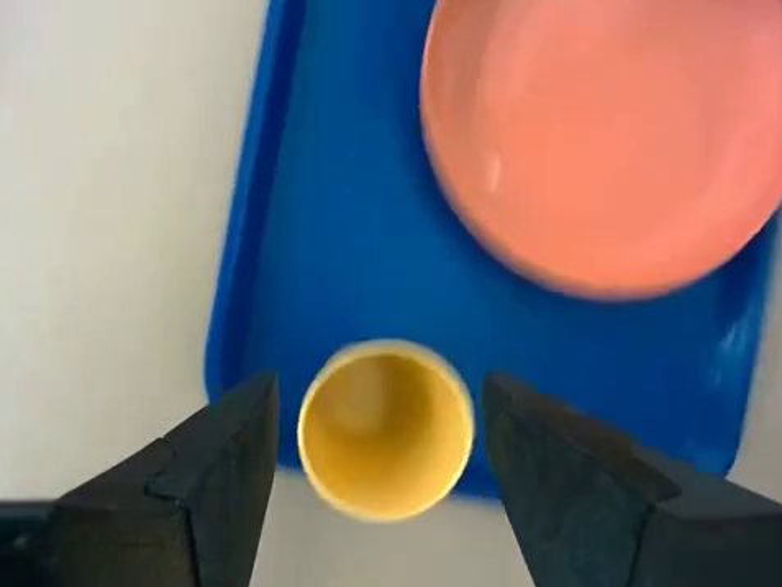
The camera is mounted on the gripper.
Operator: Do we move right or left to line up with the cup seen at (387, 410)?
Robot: right
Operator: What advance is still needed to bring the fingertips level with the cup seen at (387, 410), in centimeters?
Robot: 19.6 centimeters
